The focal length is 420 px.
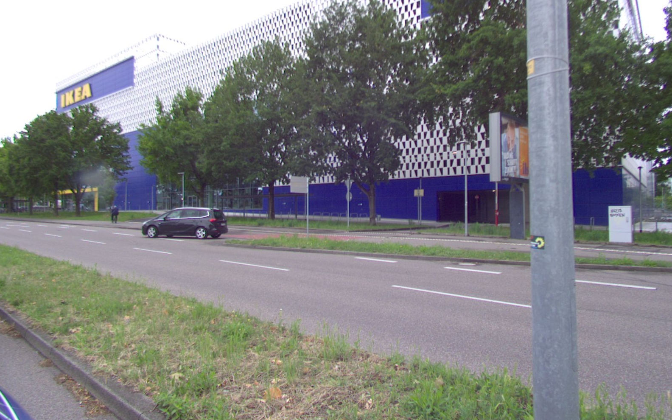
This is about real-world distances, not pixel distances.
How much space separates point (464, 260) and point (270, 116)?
25.3 meters

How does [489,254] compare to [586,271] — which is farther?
[489,254]

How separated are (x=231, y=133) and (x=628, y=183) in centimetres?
3479

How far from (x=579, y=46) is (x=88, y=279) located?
784cm

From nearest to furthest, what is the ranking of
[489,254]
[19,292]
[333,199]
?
[19,292] < [489,254] < [333,199]

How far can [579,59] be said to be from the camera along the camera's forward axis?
1825mm

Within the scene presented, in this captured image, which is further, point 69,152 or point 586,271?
point 69,152

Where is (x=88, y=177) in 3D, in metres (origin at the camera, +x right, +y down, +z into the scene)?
(-36.20, -4.61, 62.46)

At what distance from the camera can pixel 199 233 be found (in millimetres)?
22026

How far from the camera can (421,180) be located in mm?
43910

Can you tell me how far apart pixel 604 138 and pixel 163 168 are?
38.1 meters

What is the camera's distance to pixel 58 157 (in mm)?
53874

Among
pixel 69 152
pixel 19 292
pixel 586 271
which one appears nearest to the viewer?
pixel 19 292

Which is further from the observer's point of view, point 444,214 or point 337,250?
point 444,214

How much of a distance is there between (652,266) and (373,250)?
7.72 m

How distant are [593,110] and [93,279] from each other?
21.4m

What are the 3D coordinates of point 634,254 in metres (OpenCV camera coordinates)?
(9.53, 1.39, 13.40)

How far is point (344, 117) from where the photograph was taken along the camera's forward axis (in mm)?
29160

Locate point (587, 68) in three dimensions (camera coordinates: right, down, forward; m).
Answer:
(1.13, -0.61, 1.86)

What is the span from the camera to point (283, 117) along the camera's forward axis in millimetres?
32699

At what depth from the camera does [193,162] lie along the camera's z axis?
46.7 meters

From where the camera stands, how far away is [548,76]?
187 centimetres

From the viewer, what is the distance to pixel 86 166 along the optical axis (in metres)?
58.5
